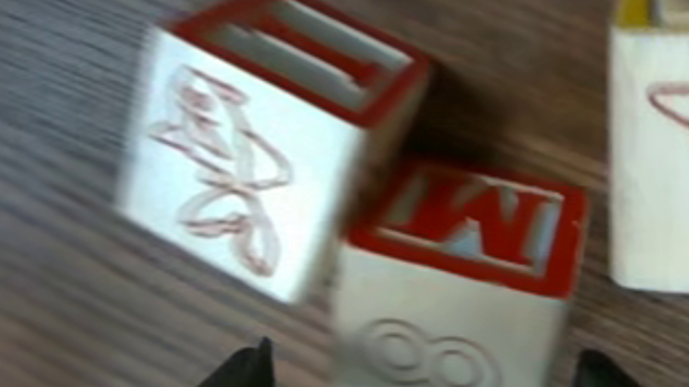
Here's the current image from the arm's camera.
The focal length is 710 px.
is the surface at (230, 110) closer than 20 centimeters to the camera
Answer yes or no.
Yes.
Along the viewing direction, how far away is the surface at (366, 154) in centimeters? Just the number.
8.8
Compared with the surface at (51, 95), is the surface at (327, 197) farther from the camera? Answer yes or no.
No.
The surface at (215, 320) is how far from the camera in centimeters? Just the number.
15.2
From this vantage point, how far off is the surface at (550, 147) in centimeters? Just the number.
10.6
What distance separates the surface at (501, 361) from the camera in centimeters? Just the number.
8.9
